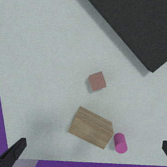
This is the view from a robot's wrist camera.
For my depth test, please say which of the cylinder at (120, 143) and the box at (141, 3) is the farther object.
The more distant is the cylinder.
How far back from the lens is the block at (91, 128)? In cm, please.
Approximately 30.9 centimeters.
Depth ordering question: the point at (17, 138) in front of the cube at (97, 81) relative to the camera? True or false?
False.
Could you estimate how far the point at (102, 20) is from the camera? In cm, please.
30.4 centimeters or so.
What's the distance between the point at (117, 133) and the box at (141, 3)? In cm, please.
approx 28.4 centimeters
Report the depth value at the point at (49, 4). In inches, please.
Maybe 12.1 inches.
